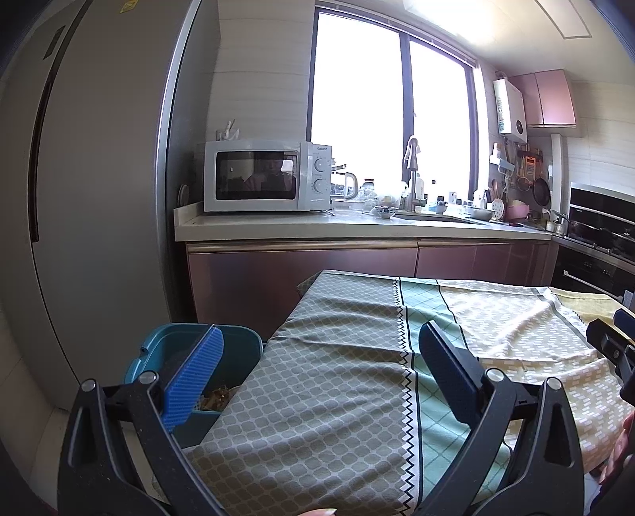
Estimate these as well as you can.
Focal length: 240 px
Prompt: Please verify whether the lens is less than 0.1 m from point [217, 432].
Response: No.

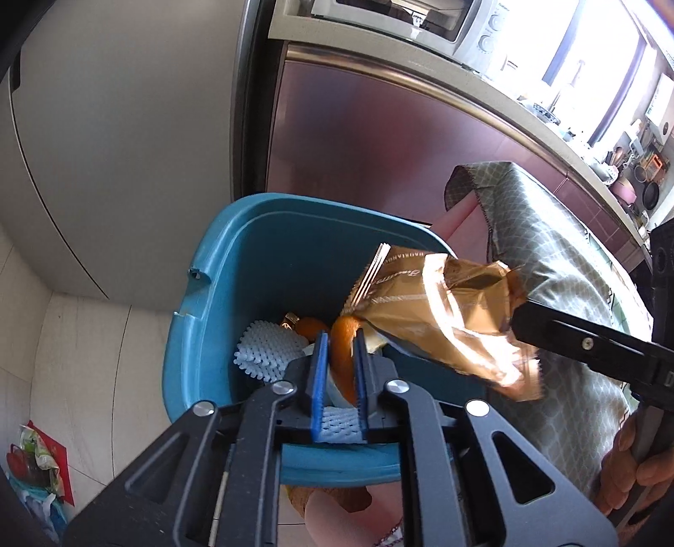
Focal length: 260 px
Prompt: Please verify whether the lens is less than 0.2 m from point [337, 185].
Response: No.

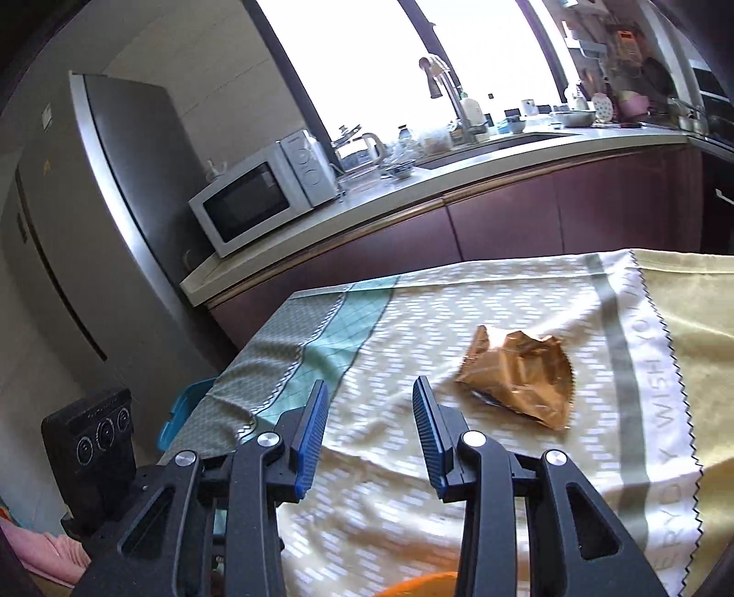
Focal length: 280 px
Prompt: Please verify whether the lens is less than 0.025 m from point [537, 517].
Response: No.

